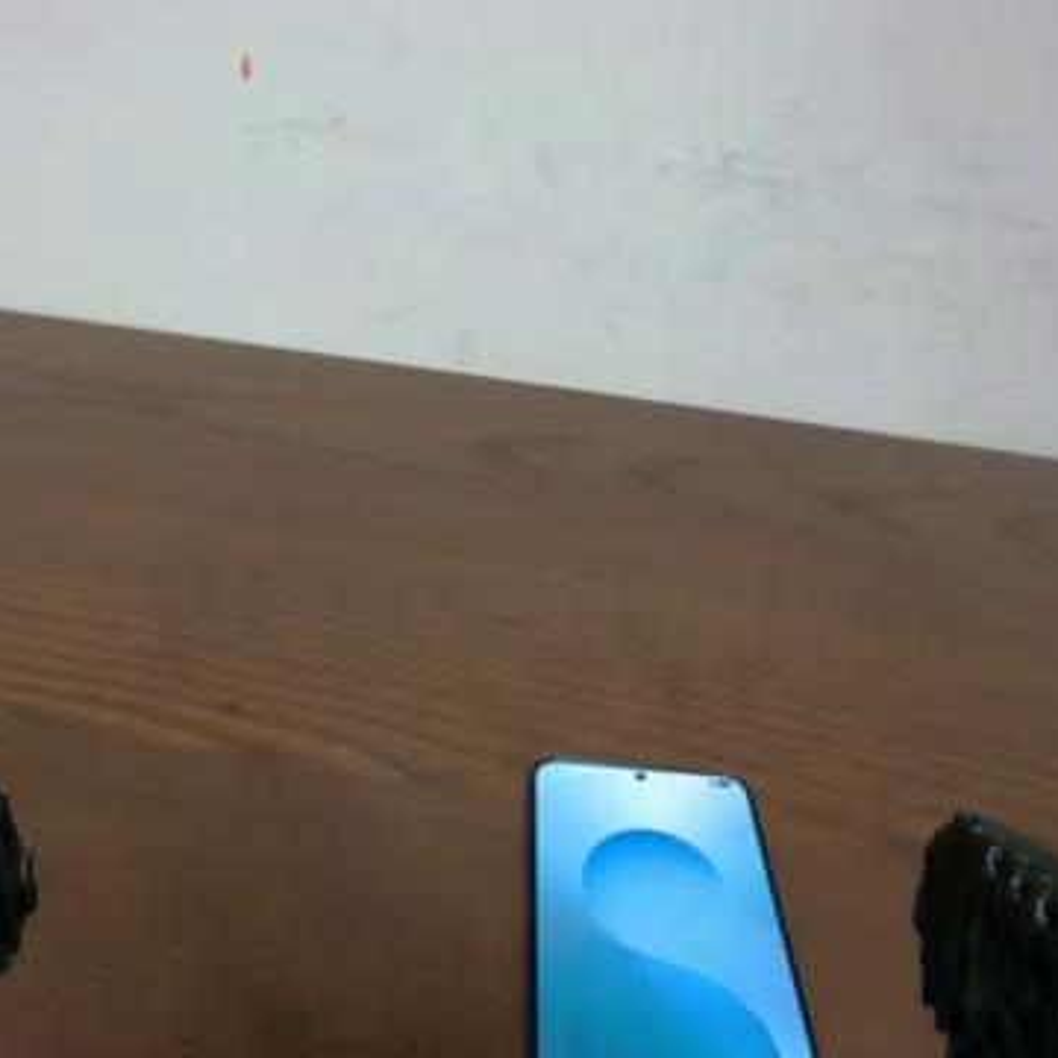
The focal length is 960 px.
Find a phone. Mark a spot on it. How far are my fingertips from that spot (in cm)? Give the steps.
Where the fingertips would meet: at (462, 867), depth ≈ 9.5 cm
Phone: at (662, 980), depth ≈ 25.9 cm
Ahead = object depth − fingertip depth = 25.9 − 9.5 = 16.4 cm
Right of the fingertips ≈ 5.3 cm
Down from the fingertips ≈ 8.9 cm
Total distance = √(ahead² + right² + down²) = √(16.4² + 5.3² + 8.9²) = 19.4 cm
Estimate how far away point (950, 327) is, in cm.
57.1
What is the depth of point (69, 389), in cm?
54.1
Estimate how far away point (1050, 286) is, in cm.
55.4
